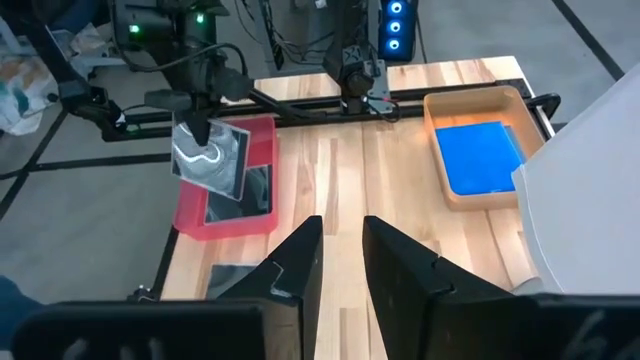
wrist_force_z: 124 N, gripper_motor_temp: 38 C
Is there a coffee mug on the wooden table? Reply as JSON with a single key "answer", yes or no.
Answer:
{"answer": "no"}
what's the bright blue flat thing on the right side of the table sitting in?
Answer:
An orange-tan plastic tray
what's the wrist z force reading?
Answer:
124 N
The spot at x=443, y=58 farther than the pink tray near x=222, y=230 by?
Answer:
~1550 millimetres.
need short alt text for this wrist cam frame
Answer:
A robot arm holds a clear square item over a bin on a wooden table, seen from above a black gripper.
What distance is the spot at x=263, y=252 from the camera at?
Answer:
~600 millimetres.
